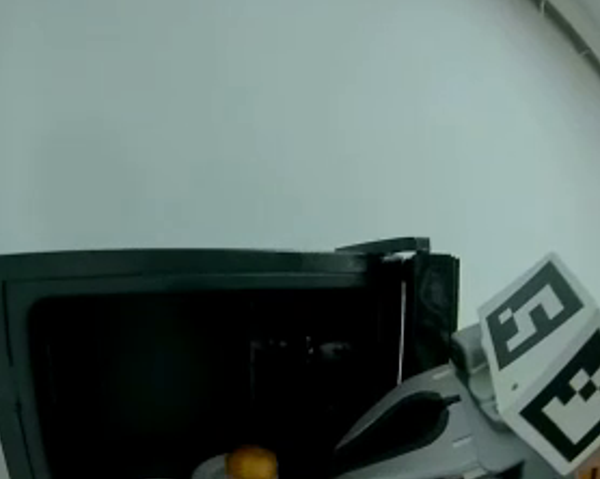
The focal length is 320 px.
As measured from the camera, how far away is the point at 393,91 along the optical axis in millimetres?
969

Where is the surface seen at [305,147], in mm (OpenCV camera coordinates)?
(15, -215, 791)

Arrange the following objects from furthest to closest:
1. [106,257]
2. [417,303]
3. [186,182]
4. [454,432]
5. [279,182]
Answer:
1. [279,182]
2. [186,182]
3. [417,303]
4. [106,257]
5. [454,432]

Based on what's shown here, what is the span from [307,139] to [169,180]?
1.118 ft

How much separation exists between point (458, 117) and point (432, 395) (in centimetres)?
113.9

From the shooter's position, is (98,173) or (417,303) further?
(98,173)

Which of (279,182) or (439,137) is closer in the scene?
(279,182)

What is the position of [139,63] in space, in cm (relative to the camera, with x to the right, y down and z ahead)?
(-31.3, -38.8, 62.9)

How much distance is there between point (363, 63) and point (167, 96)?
557 mm

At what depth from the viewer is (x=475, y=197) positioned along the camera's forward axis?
1.114 meters

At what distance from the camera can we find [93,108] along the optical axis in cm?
57.0

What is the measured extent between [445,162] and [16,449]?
1.183 m

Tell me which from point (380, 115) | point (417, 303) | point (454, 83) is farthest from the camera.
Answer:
point (454, 83)

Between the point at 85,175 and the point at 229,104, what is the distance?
1.116 ft

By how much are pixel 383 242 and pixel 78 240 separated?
1.699ft

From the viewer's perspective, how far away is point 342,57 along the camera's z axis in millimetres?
893

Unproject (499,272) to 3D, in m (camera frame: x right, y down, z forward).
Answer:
(0.738, 0.090, 1.164)

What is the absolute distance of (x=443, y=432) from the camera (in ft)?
0.567

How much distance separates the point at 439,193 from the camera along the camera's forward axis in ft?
3.324

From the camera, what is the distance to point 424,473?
154 mm

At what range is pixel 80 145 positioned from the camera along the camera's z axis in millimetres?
548

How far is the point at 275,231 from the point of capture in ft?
2.374

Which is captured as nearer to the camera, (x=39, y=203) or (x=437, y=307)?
(x=437, y=307)
